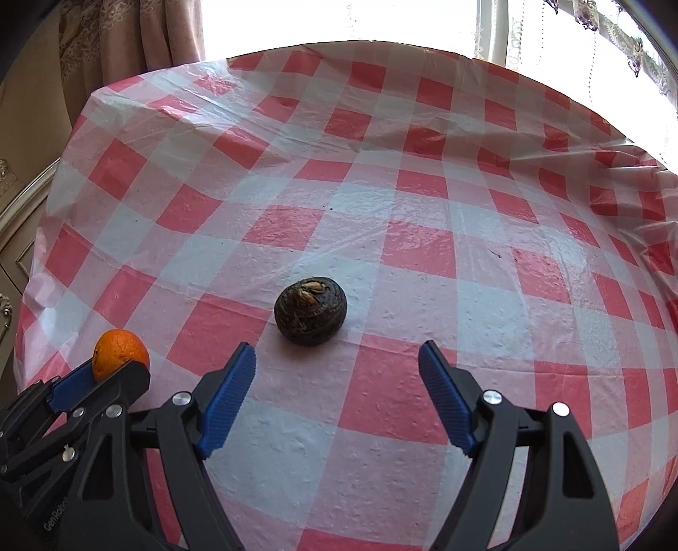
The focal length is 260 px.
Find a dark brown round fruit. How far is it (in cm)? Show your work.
Position in the image: (309, 310)
Edges: (278, 328), (345, 294)
Apparent size = sqrt((345 - 278)**2 + (328 - 294)**2) = 75 px
True size ~ 4.0 cm
Distance from the camera = focal length * true size / apparent size = 260 * 4.0 / 75 = 13.9 cm
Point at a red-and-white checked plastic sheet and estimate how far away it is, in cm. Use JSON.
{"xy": [476, 213], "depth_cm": 22.7}
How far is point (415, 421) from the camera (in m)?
0.112
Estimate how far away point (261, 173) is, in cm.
27.9
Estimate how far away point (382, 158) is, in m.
0.307
